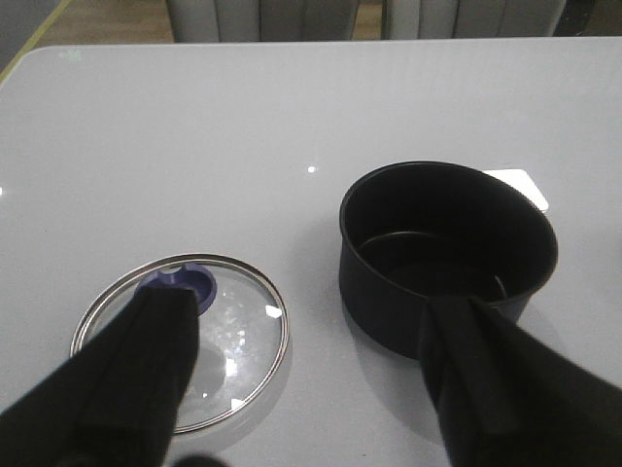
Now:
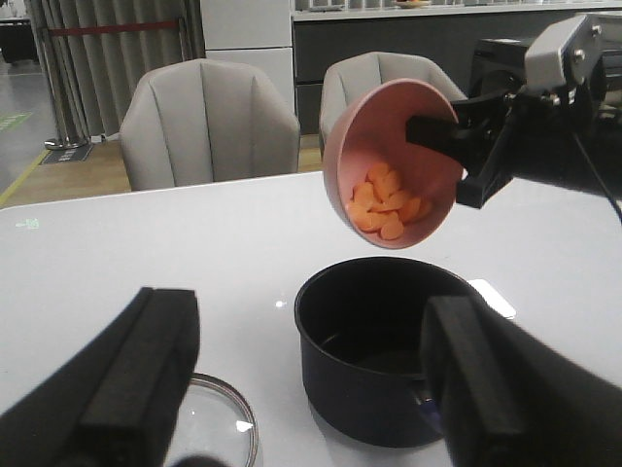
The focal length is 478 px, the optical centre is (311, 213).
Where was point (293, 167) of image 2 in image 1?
[348, 30]
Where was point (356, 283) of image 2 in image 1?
[407, 187]
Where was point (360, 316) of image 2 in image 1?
[405, 220]
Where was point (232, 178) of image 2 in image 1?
[280, 35]
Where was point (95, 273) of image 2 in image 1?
[134, 135]
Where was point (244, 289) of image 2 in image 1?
[285, 172]
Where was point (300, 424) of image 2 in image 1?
[331, 323]
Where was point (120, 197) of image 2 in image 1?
[161, 49]
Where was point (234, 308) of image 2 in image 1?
[274, 193]
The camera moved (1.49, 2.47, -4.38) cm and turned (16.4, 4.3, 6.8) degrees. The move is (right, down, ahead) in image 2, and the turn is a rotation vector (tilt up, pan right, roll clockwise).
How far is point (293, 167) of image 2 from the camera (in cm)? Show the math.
In image 1: (348, 30)
Lens distortion: small
With the camera's turn undone = (348, 30) rotated by (-16.4, -4.3, -6.8) degrees = (298, 174)
Parallax in y = 174 - 167 = 7 px, too small to triangulate
Depth ≈ 127.0 cm
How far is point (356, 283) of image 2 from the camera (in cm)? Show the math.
In image 1: (407, 187)
Lens distortion: small
With the camera's turn undone = (407, 187) rotated by (-16.4, -4.3, -6.8) degrees = (376, 316)
Parallax in y = 316 - 283 = 33 px
Pixels from centre = 316 - 213 = 103 px
Depth = (focal length × move down - pixels from centre × move ahead) / parallax = (478 × 2.47 - 103 × (-4.38)) / 33 = (1180.66 - (-451.14)) / 33 = 1631.8 / 33 = 49.4 cm
